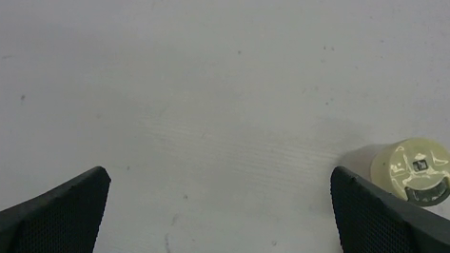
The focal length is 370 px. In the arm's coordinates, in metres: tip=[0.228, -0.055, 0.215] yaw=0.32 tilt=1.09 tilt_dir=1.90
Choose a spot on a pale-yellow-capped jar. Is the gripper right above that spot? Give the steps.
Pale-yellow-capped jar: at (414, 170)
Where the gripper would land: (226, 212)
Offset right in the picture ≈ 0.129 m
Offset up in the picture ≈ 0.024 m
Picture right, in the arm's axes = (cos(yaw), sin(yaw)) = (cos(0.32), sin(0.32)) = (0.949, 0.315)
Picture up, in the arm's axes = (-sin(yaw), cos(yaw)) = (-0.315, 0.949)
Move = offset right * picture right + offset up * picture up = 0.129 * (0.949, 0.315) + 0.024 * (-0.315, 0.949) = (0.115, 0.063) m
Goal = tip + move = (0.228, -0.055) + (0.115, 0.063) = (0.343, 0.008) m
Distance to move = sqrt(0.115^2 + 0.063^2) = 0.131 m
Lined up (within 0.02 m)? 0.131 >= 0.02, so no
